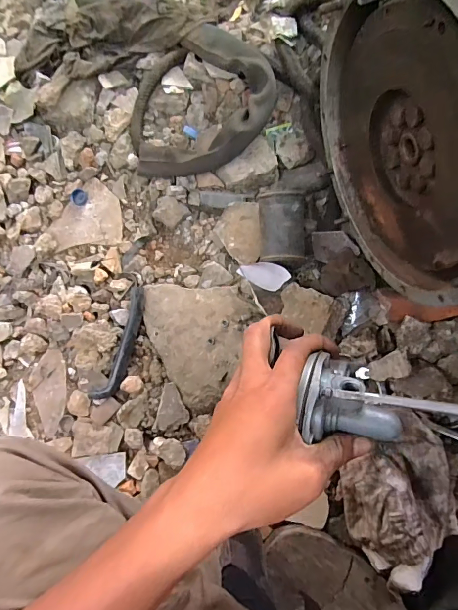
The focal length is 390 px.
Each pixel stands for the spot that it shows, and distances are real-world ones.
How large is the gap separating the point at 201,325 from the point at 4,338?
0.366 meters

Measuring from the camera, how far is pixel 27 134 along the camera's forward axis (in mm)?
746

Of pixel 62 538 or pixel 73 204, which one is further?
pixel 73 204

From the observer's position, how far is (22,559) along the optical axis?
260mm

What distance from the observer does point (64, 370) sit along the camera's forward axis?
68.4cm

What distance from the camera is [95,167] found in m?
0.736

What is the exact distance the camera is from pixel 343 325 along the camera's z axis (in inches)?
24.73

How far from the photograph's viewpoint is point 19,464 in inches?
11.35

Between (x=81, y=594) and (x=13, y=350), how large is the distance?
589mm

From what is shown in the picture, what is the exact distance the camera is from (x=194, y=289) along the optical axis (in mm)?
670

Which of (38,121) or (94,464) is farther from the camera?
(38,121)

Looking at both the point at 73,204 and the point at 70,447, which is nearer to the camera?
the point at 70,447

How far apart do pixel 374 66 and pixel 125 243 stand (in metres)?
0.481

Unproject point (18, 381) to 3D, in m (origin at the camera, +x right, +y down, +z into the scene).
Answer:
(-0.376, 0.136, 0.689)

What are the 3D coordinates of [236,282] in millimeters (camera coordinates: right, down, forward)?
(13, -39, 676)

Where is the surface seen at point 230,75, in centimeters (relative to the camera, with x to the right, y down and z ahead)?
(0.3, -41.4, 69.5)

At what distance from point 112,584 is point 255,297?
49.3 centimetres

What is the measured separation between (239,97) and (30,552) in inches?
28.39

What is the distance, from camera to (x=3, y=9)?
0.788m

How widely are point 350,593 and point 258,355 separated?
0.455 m

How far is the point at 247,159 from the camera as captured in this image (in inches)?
26.79

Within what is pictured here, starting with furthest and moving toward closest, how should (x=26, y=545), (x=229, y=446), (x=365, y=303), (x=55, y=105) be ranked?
(x=55, y=105), (x=365, y=303), (x=26, y=545), (x=229, y=446)

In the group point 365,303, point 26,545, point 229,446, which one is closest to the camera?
point 229,446
